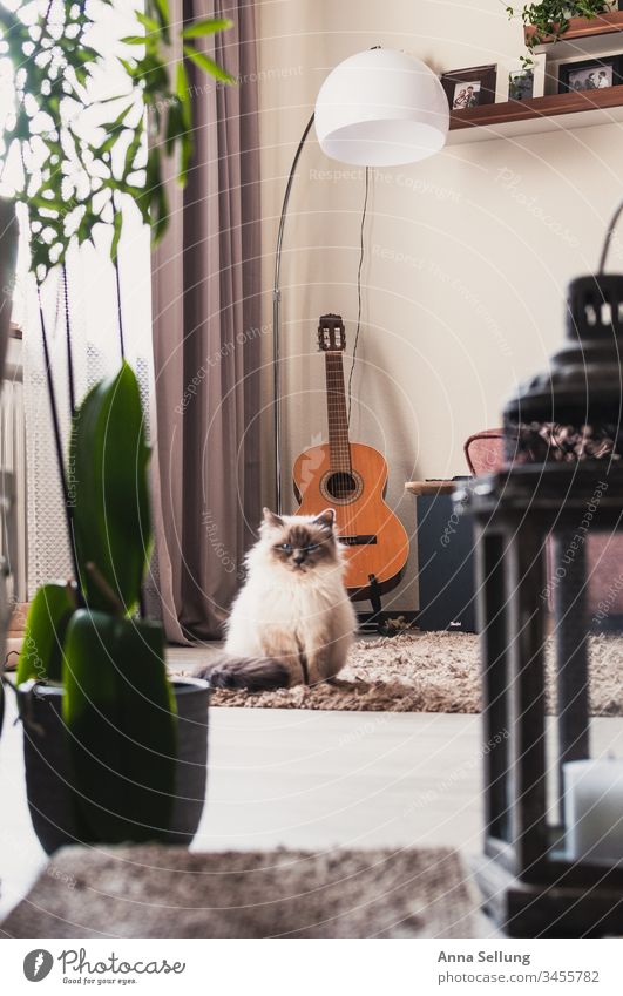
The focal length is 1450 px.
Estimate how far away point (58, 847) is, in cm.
257.2
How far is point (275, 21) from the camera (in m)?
5.624
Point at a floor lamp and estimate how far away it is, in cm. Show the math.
Position in the image: (364, 135)
Endpoints: (276, 505), (403, 54)
Span in the image = sqrt((403 - 276)^2 + (505 - 54)^2) = 469 px
Actual span: about 144.9 cm
Depth = focal length * actual span / span in the image = 1450 * 144.9 / 469 = 448.0 cm
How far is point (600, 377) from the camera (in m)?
2.343
